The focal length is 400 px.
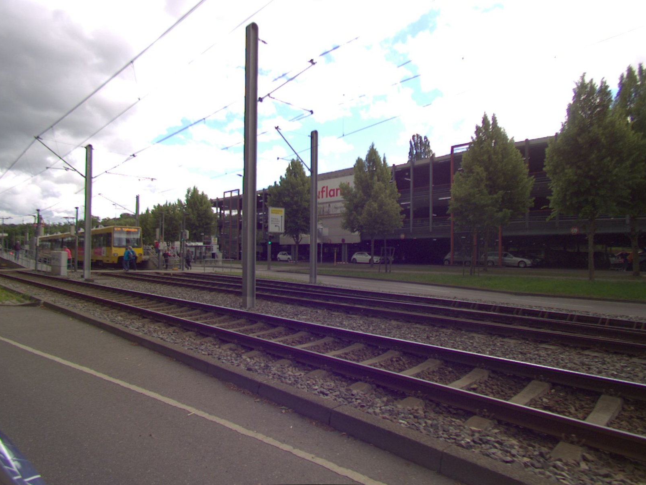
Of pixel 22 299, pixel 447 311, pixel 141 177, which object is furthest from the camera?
pixel 141 177

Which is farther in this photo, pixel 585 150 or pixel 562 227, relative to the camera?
pixel 562 227

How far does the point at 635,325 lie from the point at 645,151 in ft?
54.9

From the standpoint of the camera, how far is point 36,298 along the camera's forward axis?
37.6 ft

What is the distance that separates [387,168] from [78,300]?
29.5 metres

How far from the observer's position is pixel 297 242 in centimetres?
4456

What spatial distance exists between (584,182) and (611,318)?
1408cm

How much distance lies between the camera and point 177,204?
68869 mm

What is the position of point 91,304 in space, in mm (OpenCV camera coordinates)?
(-6028, 1575, 10450)

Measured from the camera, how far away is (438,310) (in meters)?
9.90

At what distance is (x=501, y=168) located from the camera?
1087 inches

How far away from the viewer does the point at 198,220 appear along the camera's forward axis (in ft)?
195

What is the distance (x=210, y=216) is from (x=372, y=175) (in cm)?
3162

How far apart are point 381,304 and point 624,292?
1192 centimetres

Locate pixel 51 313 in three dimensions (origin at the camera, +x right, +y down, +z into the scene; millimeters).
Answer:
(-6210, 1575, 9139)

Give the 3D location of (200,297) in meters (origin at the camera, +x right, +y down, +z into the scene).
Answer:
(-3.82, 1.65, 12.49)

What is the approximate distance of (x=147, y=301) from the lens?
11.6m

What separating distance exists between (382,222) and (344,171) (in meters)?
20.8

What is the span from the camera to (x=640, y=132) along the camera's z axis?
20.0 metres

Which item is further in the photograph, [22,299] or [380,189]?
[380,189]

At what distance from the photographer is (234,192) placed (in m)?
68.7

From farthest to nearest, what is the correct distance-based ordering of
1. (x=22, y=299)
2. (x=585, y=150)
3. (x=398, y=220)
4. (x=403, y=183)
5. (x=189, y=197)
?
(x=189, y=197)
(x=403, y=183)
(x=398, y=220)
(x=585, y=150)
(x=22, y=299)

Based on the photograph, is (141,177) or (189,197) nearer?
(141,177)
